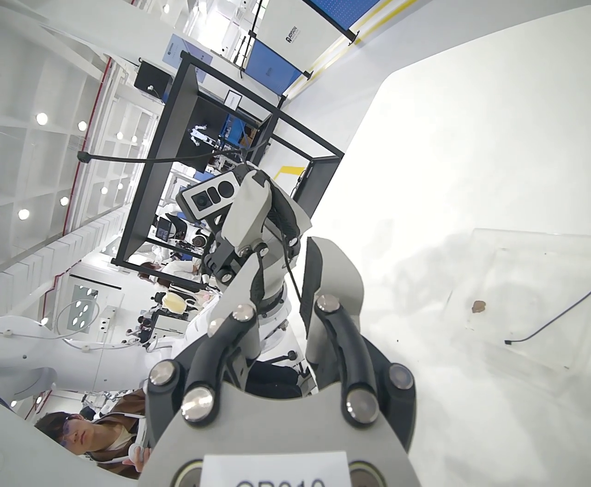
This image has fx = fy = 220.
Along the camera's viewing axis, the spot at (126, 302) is 426 centimetres out.
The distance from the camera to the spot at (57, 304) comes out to 398 centimetres.
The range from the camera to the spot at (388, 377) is 7 centimetres.
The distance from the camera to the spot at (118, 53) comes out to 284 centimetres.
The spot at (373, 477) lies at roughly 5 centimetres from the camera.
